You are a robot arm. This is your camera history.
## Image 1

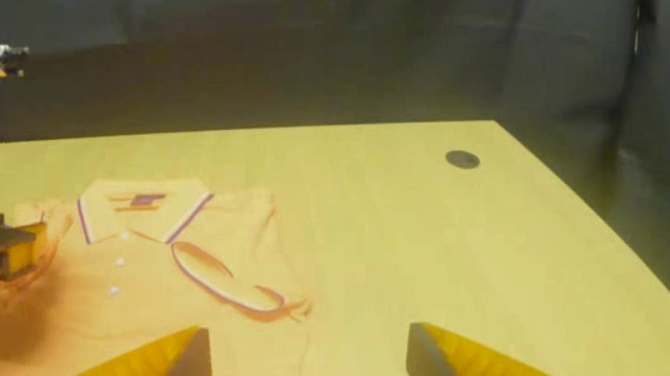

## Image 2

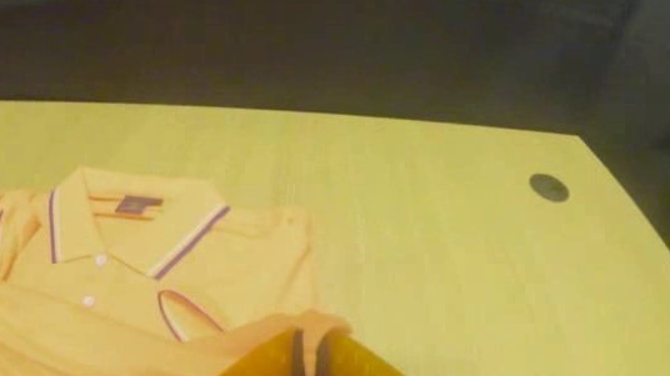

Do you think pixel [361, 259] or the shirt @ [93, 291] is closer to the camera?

the shirt @ [93, 291]

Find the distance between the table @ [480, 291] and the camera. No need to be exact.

31 centimetres

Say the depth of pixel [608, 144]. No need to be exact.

53 centimetres

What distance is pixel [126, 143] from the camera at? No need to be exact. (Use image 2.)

42 centimetres

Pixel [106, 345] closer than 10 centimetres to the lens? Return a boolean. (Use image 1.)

false

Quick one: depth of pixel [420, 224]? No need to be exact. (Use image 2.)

37 centimetres

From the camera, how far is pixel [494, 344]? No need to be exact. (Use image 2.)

27 centimetres

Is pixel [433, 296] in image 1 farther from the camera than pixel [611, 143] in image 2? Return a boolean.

false

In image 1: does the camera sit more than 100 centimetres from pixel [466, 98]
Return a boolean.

false

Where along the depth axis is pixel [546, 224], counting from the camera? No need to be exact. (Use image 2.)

39 centimetres

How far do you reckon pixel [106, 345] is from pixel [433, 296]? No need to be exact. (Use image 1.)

30 centimetres

